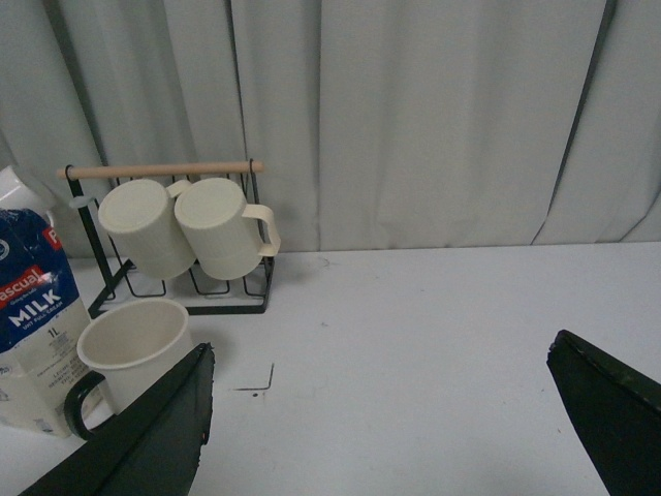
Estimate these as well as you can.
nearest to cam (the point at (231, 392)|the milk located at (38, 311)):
the milk located at (38, 311)
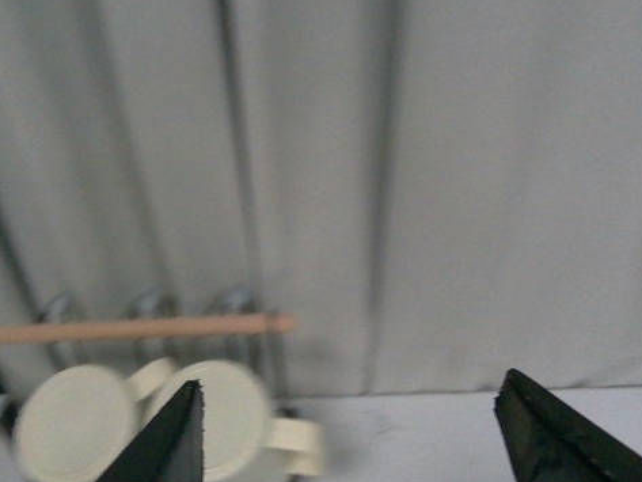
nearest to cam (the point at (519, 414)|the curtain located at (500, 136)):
the point at (519, 414)
